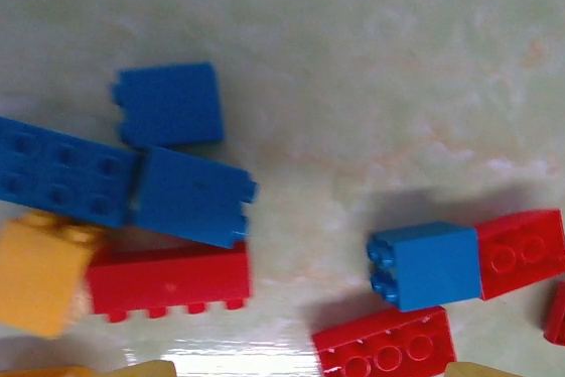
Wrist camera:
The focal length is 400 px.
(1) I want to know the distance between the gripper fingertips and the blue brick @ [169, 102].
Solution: roughly 4.8 in
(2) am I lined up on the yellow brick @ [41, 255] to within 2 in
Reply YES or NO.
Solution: NO
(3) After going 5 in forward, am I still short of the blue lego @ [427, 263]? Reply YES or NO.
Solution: NO
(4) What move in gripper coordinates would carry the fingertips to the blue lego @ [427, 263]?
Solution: You'd move 2.0 in to the right, 0.9 in down and 3.0 in forward.
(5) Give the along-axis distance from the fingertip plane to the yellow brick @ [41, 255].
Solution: Roughly 2.2 in.
